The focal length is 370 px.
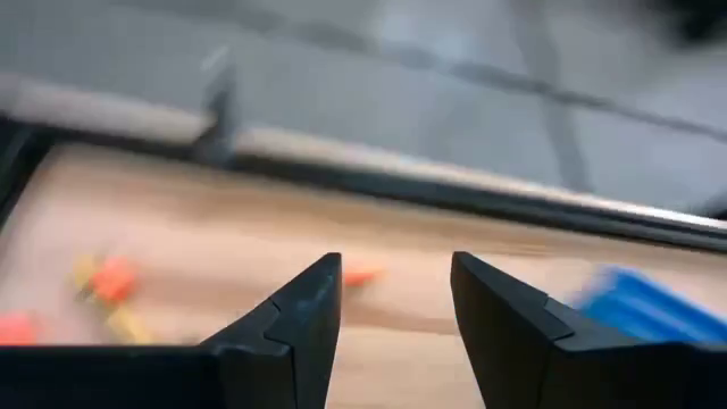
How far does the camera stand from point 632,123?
6.704 feet

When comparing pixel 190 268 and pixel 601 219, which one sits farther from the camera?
pixel 601 219

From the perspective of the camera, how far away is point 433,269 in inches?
10.96

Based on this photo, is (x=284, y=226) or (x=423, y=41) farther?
(x=423, y=41)

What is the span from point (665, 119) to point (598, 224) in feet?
7.986

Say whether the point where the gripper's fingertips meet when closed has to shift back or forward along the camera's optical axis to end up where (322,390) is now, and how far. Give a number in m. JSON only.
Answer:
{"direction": "back", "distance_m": 0.030}

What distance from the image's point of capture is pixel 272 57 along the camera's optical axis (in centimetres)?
152.1

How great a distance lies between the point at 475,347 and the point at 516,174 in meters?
1.628

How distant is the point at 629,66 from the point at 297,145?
2809mm

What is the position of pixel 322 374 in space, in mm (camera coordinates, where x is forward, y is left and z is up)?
(79, 9, -36)

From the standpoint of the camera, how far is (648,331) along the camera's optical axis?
277mm

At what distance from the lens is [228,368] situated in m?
0.036

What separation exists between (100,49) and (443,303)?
1573mm

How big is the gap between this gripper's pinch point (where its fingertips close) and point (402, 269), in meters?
0.165

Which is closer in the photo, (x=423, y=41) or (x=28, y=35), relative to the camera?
(x=28, y=35)

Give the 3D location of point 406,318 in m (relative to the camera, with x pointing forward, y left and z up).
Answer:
(0.254, -0.028, -0.077)

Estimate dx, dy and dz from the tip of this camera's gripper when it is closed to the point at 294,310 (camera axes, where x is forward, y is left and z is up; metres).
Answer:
(-0.040, 0.023, 0.000)

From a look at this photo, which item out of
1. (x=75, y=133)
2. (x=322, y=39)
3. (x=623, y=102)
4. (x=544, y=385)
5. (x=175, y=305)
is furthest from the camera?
(x=623, y=102)

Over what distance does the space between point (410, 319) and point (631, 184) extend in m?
1.978

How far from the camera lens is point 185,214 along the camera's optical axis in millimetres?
247

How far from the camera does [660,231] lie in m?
0.351

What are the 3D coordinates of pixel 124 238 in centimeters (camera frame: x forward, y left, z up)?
(22.9, 15.2, -1.9)

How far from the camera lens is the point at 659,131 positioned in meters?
2.086

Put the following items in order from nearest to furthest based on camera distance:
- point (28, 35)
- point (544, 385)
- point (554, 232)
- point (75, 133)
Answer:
point (544, 385), point (75, 133), point (554, 232), point (28, 35)

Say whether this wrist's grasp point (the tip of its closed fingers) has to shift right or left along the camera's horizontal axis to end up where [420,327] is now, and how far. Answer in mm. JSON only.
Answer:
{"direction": "right", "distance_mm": 28}

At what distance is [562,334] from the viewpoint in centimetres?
6.1

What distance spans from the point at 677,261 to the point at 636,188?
174.6cm
